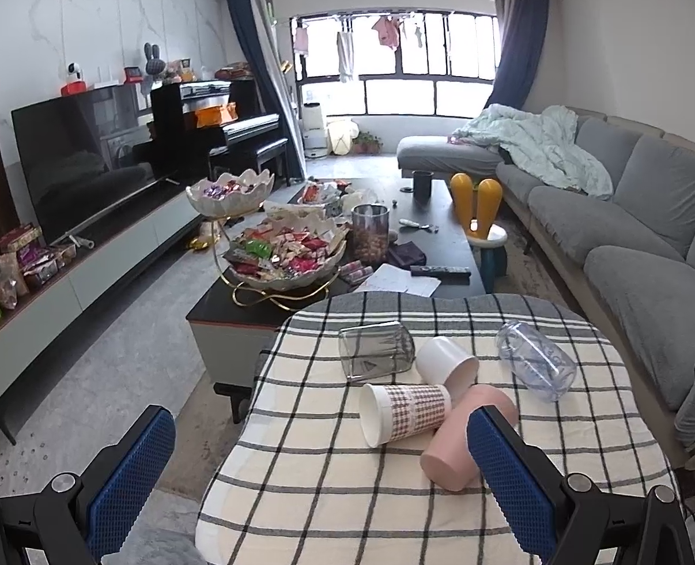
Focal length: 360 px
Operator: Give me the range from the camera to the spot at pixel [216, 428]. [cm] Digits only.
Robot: 95.2
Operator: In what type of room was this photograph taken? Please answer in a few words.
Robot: A living room.
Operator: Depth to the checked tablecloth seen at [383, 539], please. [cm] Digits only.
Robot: 27.8
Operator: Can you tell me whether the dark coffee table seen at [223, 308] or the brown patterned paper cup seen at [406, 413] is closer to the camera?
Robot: brown patterned paper cup
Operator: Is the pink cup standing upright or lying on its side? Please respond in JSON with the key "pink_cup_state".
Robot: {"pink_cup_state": "lying on its side"}
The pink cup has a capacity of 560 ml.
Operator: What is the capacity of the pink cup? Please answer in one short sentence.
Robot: The pink cup has a capacity of 560 ml.
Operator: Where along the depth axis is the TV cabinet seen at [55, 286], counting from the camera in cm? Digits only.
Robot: 106.3
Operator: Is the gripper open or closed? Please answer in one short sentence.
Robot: The gripper is open.
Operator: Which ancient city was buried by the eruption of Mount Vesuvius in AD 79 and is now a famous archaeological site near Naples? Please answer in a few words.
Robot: The city of Pompeii.
